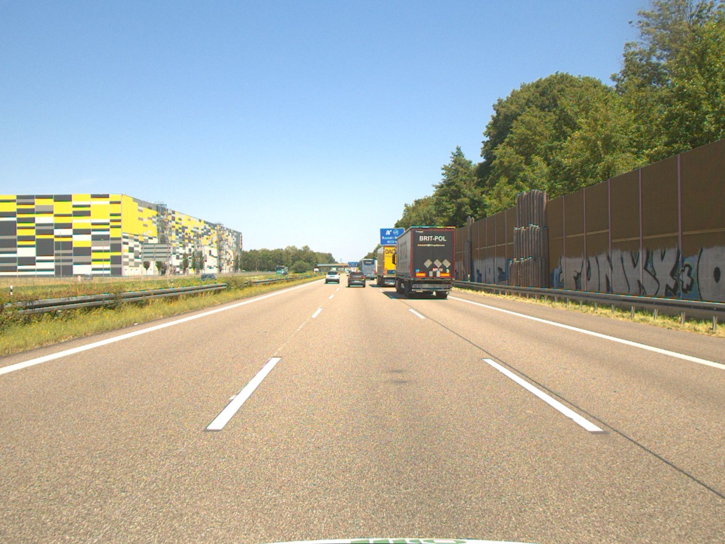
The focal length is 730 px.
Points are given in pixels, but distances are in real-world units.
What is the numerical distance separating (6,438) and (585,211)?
37779 mm

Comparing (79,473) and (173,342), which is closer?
(79,473)

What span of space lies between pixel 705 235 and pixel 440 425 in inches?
907

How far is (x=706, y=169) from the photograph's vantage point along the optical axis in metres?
26.8

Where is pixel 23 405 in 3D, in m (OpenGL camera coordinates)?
(-3.93, -1.47, -8.52)

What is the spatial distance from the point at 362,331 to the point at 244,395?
10.2 meters

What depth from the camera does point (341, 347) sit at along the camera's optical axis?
15246 millimetres

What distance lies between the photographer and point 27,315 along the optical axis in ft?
55.5

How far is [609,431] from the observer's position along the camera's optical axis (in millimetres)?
7144

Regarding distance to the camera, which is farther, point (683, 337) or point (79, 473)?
point (683, 337)

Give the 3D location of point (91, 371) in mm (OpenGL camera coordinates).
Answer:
(-4171, -1460, -11308)

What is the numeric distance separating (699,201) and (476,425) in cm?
2339

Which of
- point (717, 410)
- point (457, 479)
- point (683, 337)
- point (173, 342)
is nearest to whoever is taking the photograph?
point (457, 479)

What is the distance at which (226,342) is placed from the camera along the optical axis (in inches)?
628

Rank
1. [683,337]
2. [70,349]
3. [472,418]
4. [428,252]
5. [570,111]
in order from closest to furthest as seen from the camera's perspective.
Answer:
[472,418], [70,349], [683,337], [428,252], [570,111]

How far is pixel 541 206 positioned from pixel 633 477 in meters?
45.0

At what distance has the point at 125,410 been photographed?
818 cm

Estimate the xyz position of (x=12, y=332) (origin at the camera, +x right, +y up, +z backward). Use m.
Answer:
(-7.53, -1.25, -15.86)

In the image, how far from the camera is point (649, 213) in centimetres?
3207

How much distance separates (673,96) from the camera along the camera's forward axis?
30080mm

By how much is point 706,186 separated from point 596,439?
75.5 feet

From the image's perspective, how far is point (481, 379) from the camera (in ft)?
34.9

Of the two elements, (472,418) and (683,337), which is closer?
(472,418)
